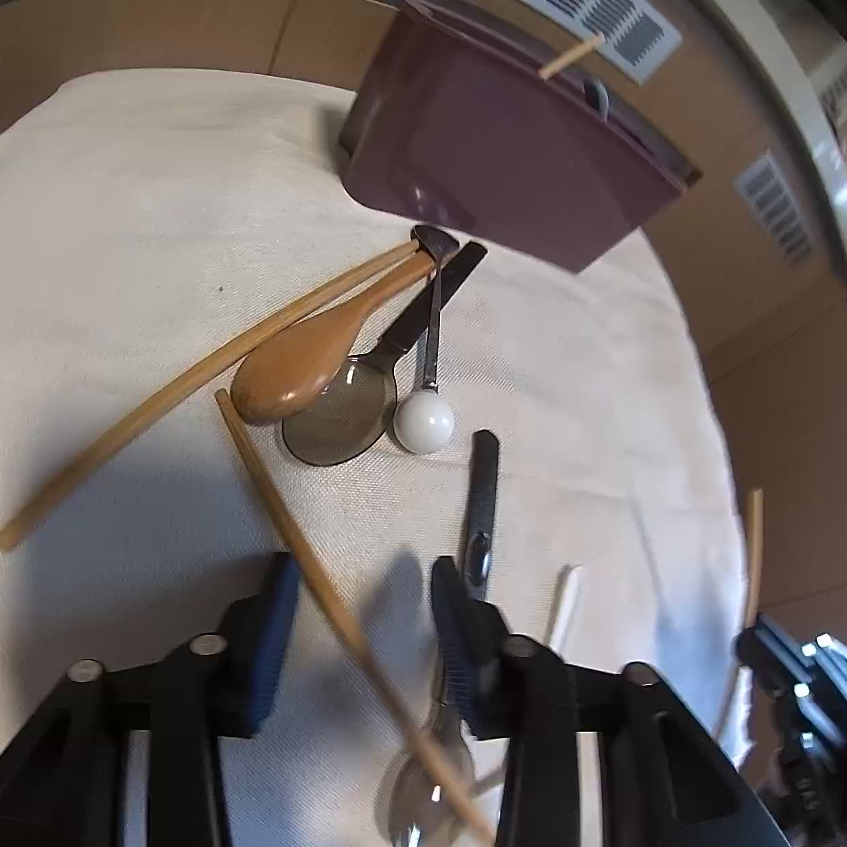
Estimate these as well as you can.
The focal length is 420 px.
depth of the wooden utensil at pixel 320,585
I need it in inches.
Roughly 4.8 in.

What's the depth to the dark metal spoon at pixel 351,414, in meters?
Maybe 0.142 m.

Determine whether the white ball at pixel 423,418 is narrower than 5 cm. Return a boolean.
True

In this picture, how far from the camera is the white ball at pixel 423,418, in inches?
It's roughly 5.5 in from the lens.

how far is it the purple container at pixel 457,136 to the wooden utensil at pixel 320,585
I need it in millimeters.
I'd say 189 mm.

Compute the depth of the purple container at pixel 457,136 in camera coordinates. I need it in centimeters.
Depth: 14.5 cm.

